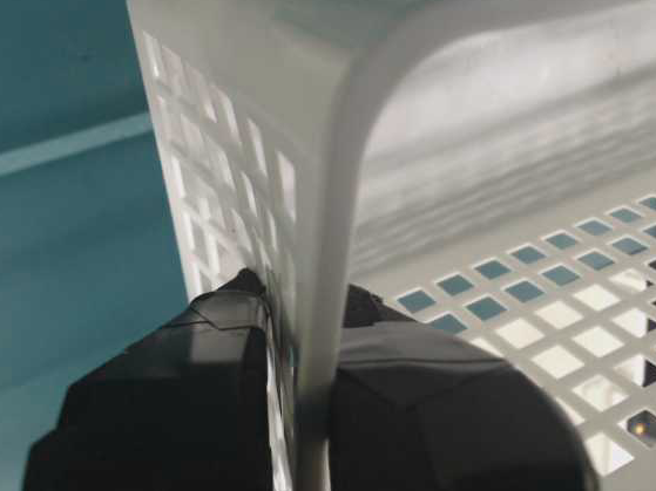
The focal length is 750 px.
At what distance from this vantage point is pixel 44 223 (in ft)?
1.590

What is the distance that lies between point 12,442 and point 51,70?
0.859 feet

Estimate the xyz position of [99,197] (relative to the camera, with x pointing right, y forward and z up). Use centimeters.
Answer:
(-15.3, 49.6, 3.2)

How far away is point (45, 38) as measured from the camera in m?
0.445

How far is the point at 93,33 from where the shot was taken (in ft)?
1.498

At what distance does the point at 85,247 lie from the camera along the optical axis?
504 millimetres

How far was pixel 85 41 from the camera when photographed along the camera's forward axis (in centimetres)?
45.6

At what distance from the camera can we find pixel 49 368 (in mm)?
520

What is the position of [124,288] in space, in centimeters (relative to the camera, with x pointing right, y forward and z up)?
(-14.4, 52.9, -3.1)

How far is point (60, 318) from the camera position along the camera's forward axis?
1.680ft

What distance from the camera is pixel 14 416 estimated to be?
51.8 cm

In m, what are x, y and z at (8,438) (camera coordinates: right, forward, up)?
(-0.225, 0.520, -0.136)

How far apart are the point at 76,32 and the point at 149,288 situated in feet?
0.606

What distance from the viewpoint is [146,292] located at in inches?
21.18
